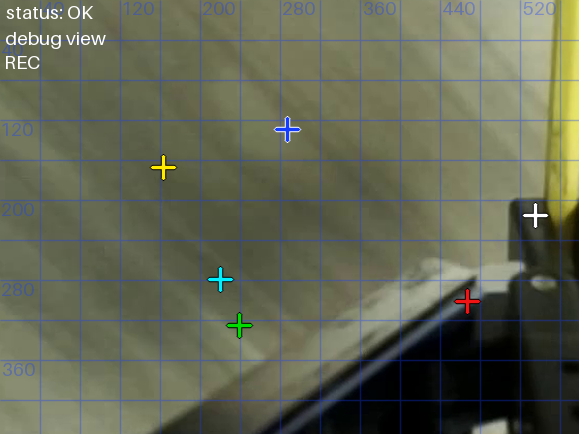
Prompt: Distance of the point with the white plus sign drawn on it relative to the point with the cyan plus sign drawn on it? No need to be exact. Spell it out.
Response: Seven inches

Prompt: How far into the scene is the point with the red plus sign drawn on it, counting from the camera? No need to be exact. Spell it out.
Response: Five inches

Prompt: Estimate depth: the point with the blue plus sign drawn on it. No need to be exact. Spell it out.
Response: Eleven inches

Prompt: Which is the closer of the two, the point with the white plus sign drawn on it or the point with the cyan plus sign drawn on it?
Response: The point with the white plus sign drawn on it

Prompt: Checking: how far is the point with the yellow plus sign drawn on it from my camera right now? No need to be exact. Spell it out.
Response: Twelve inches

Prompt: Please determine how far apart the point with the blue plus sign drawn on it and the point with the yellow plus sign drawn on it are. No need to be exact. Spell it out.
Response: Two inches

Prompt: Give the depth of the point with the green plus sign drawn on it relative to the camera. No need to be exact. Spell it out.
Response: Thirteen inches

